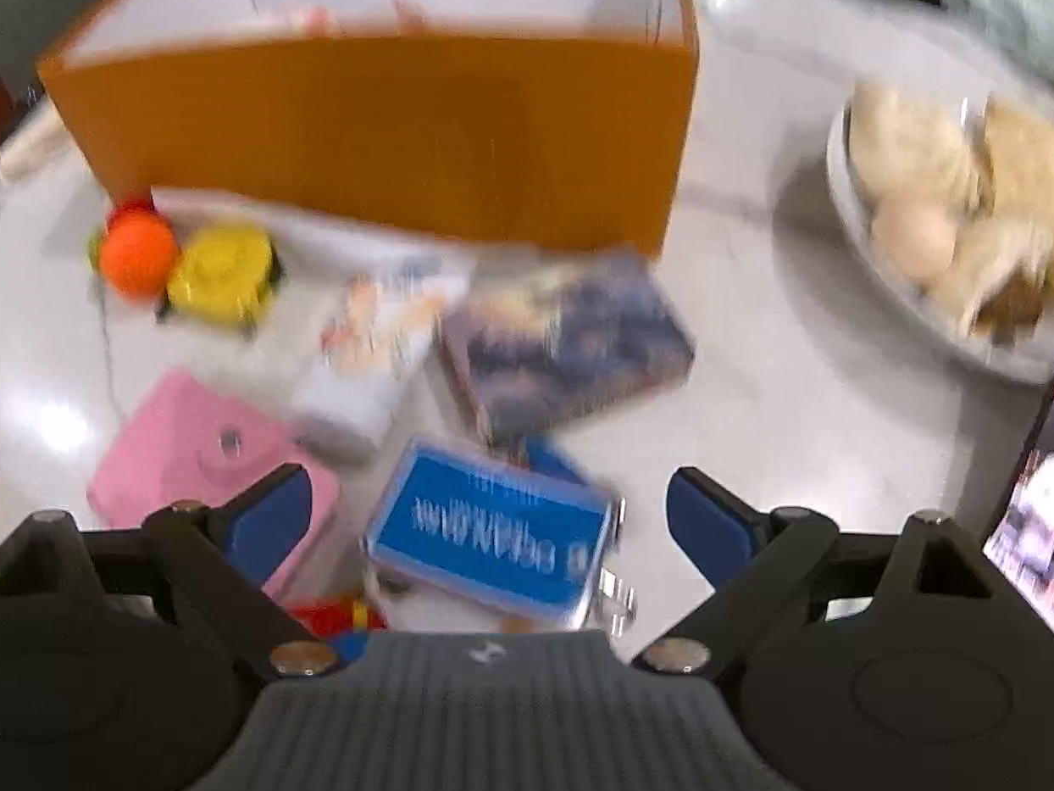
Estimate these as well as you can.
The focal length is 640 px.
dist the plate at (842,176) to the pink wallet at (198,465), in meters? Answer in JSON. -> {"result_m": 0.31}
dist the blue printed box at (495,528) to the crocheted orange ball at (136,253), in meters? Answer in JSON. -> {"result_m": 0.22}
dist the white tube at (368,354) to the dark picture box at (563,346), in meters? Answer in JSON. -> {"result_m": 0.07}
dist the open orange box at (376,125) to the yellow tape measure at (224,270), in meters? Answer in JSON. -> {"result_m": 0.10}
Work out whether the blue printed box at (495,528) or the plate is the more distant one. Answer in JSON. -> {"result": "plate"}
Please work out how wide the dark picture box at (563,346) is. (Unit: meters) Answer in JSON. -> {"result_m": 0.06}
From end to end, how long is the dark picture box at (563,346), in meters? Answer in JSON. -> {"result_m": 0.09}
